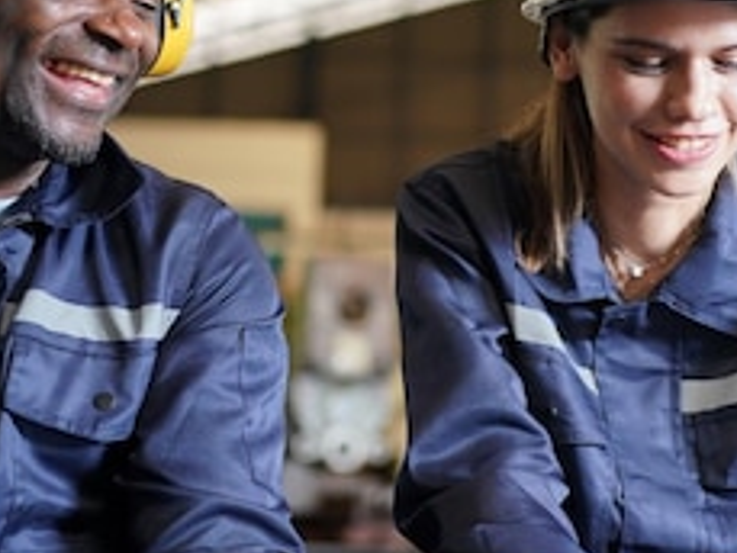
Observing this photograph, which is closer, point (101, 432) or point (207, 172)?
point (101, 432)

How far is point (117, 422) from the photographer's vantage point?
2.01 metres

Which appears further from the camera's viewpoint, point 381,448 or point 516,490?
point 381,448

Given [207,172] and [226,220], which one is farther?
[207,172]

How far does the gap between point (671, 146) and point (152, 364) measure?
640 millimetres

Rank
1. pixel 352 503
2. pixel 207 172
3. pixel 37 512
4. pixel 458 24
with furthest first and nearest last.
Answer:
1. pixel 458 24
2. pixel 207 172
3. pixel 352 503
4. pixel 37 512

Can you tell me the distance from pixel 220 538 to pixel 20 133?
1.54 feet

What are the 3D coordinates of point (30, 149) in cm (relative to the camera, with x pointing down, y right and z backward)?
(-13, -35, -209)

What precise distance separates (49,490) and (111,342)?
0.52ft

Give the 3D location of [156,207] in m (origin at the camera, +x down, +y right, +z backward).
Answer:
(-0.07, -0.22, -2.13)

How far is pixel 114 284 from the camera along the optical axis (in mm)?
2075

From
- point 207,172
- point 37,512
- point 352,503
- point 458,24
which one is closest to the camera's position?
point 37,512

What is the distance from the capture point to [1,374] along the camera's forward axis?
1986mm

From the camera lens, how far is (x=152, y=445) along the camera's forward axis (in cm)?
201

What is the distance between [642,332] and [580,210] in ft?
0.53

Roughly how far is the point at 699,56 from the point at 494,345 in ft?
1.34

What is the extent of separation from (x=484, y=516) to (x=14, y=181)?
61 centimetres

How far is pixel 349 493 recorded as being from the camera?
524 cm

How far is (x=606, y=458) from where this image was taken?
2.23m

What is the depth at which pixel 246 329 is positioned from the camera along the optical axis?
82.4 inches

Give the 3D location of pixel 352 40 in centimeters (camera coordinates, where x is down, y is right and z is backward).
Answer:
(-250, -17, -2088)

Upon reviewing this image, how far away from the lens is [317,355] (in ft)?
17.8

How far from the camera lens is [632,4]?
2272 mm
